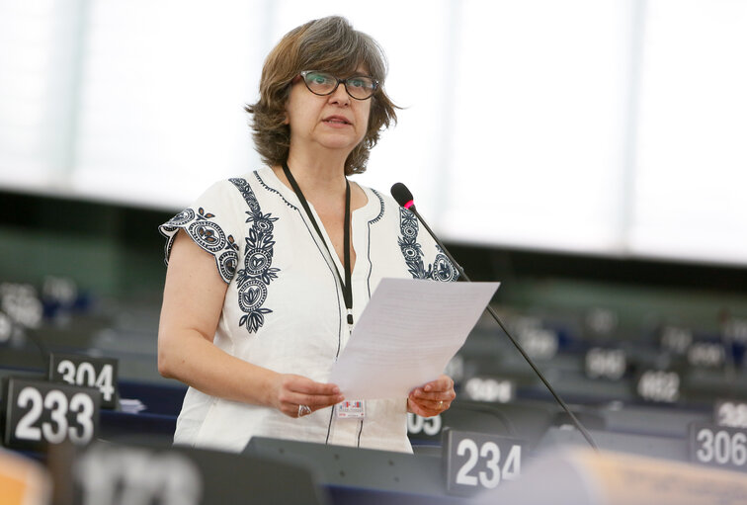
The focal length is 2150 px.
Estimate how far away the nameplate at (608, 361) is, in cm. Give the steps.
Edge pixels: (584, 363), (626, 363)
Actual span ≈ 22.3 cm
Span in pixels = 626 − 584 = 42 px
Depth = focal length × actual span ÷ span in pixels = 2150 × 22.3 ÷ 42 = 1141.5 cm
